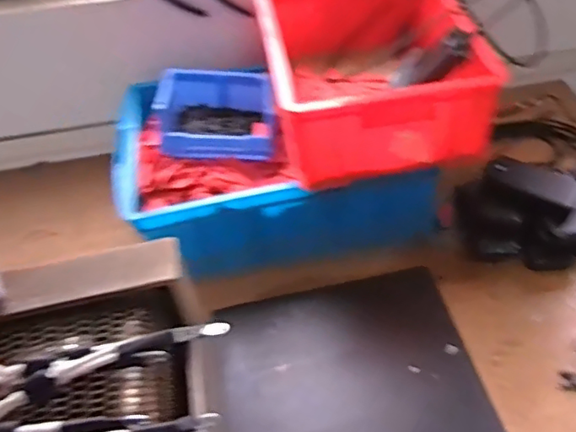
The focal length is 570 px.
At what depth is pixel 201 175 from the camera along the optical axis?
91.0 cm

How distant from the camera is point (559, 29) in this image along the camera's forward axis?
116.6 centimetres

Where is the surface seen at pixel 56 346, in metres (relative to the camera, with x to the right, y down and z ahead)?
(-0.248, 0.145, 0.646)

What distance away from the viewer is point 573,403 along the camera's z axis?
702 millimetres

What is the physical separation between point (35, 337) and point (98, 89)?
3.702 feet

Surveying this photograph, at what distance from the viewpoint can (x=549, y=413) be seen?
0.70 metres

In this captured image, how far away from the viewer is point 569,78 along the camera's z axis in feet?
4.01

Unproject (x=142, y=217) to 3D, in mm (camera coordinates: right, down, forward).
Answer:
(-201, 7, 847)

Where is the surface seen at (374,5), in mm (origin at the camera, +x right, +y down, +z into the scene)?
(156, -361, 1037)

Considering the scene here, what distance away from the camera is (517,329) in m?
0.79

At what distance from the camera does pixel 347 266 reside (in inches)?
36.40

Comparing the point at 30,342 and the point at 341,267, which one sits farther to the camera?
the point at 341,267

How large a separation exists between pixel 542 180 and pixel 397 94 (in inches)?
12.75

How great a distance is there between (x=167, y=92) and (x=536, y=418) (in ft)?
2.43

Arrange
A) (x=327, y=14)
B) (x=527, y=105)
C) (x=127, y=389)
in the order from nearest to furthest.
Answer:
(x=127, y=389), (x=327, y=14), (x=527, y=105)

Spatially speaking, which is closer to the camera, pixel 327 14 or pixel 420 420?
pixel 420 420

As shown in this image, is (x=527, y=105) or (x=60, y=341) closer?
(x=60, y=341)

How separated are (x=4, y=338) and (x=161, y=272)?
174mm

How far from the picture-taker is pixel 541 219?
86.8 cm

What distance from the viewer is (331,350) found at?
82.3cm

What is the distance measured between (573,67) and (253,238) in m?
0.82

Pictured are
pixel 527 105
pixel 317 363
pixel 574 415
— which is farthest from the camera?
pixel 527 105

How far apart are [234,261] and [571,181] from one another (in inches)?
21.87
